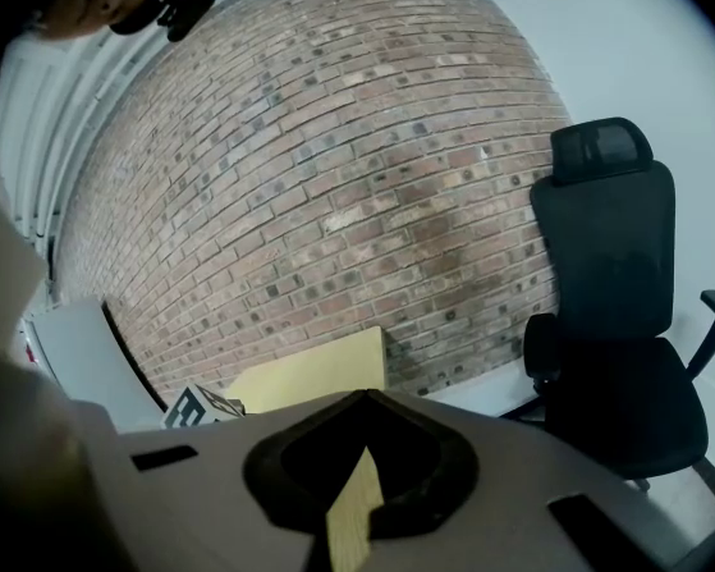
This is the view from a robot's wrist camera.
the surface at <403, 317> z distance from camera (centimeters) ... 62
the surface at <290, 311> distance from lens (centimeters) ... 65
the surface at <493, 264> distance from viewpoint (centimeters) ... 55
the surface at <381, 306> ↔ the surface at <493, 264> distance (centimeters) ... 40
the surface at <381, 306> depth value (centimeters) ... 62
